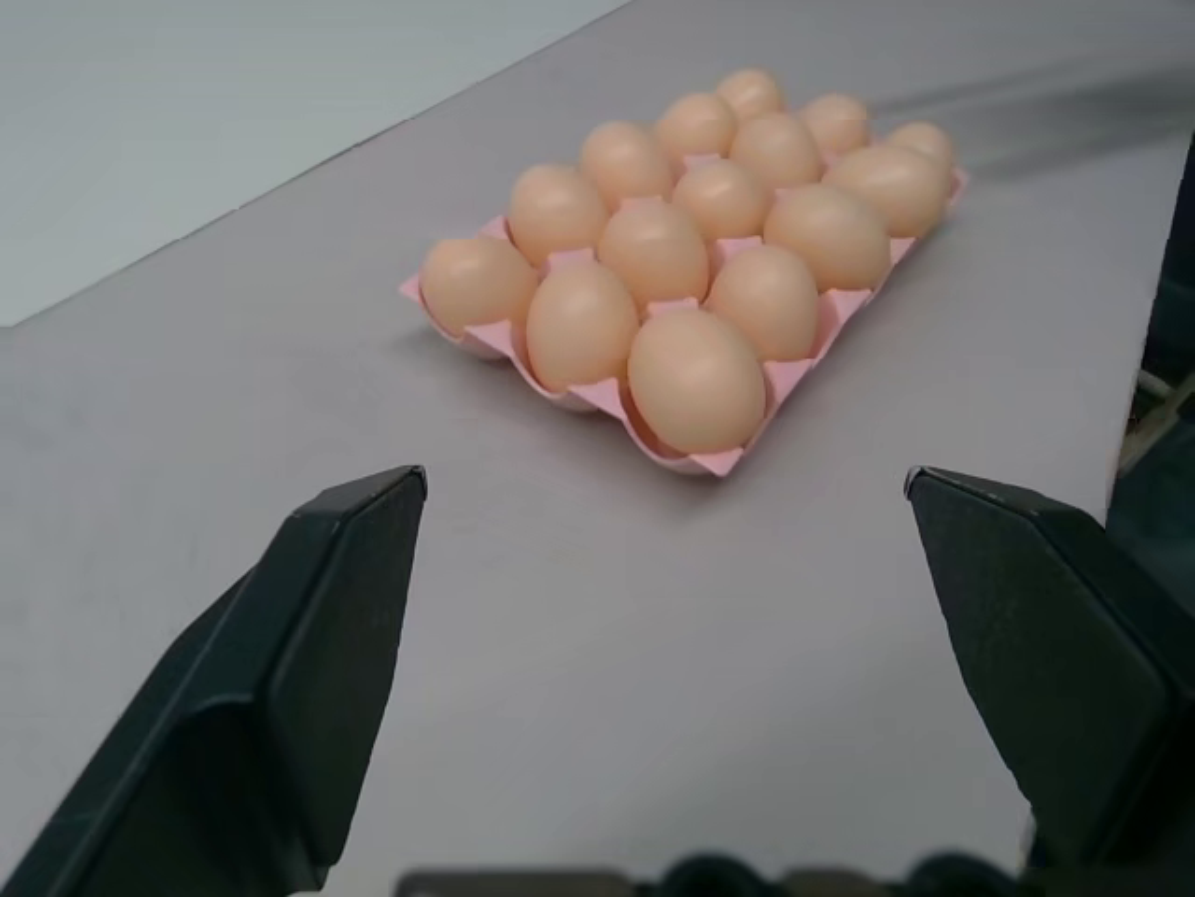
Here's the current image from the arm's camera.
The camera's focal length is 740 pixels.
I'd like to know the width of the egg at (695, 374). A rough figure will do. 4 cm.
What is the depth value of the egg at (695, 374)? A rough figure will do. 21 cm.
